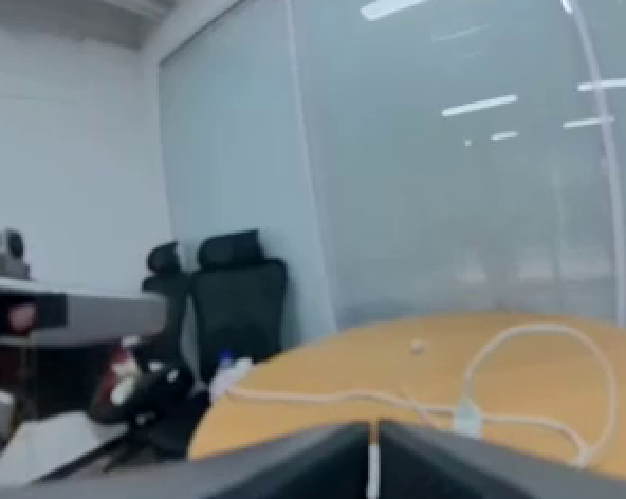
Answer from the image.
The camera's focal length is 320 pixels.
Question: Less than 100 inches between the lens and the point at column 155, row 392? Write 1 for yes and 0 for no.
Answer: 1

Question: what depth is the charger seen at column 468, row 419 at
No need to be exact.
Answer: 12 inches

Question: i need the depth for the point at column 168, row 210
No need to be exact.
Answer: 78 inches

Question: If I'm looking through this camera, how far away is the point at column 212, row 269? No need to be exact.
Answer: 59 inches

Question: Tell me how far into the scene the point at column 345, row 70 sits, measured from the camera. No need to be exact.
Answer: 46 inches

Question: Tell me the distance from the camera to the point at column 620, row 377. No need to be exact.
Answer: 15 inches

